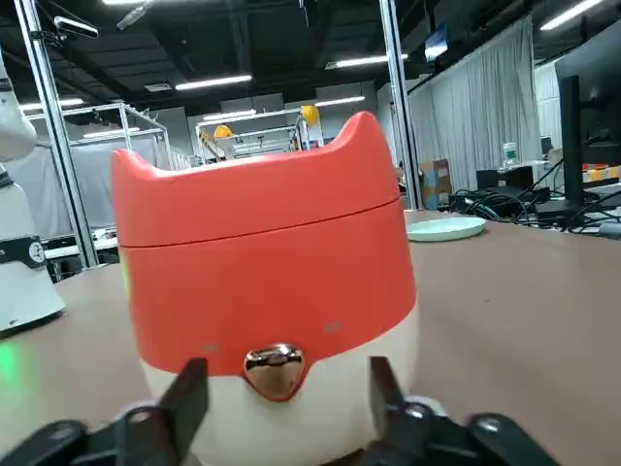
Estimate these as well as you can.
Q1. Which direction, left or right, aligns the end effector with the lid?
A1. left

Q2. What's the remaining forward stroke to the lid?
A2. 1.0 centimeters

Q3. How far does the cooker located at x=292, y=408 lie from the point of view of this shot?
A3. 17.3 centimeters

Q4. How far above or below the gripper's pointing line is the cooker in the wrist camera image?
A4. down by 2.7 centimeters

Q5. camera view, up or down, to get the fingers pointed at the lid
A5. up

